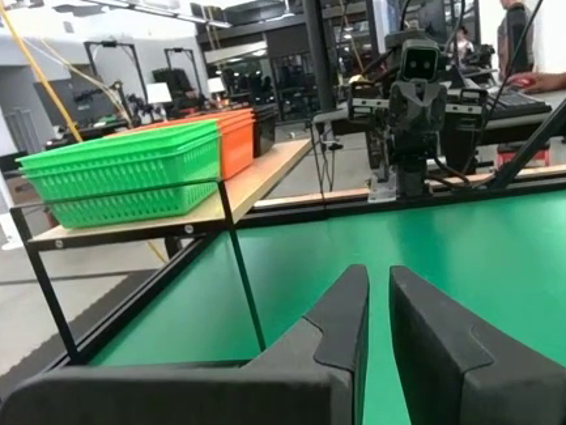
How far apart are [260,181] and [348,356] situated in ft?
1.418

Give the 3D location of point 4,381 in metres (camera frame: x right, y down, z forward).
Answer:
(-1.265, 0.774, 2.099)

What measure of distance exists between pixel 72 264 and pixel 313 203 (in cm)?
330.1

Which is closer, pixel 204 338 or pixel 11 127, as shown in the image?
pixel 204 338

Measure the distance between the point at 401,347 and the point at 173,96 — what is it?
477.2cm

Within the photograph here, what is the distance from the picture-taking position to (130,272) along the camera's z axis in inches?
124.21

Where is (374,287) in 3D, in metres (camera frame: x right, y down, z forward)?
(0.112, 0.091, 0.507)

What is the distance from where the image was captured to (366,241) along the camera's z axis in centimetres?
64.5

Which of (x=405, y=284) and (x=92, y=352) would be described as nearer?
(x=405, y=284)

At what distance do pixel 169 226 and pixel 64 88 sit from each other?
14.469ft

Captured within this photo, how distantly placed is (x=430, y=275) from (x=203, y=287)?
1.036ft

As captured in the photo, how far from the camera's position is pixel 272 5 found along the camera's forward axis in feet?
15.382

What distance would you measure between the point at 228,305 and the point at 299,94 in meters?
4.118

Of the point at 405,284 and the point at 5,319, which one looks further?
the point at 5,319

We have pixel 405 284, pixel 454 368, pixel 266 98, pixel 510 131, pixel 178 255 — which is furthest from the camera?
pixel 266 98

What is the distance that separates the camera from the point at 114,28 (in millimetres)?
4849

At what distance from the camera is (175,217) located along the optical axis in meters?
0.397

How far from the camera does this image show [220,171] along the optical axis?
1.613 feet

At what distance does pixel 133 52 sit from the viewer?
186.31 inches

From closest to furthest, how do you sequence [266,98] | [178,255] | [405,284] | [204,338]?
[405,284], [204,338], [178,255], [266,98]

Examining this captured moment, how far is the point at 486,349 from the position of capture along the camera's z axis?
0.196 feet

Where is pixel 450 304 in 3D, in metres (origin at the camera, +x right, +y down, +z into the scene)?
(0.032, 0.017, 0.077)

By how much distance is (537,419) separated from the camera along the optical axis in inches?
1.49
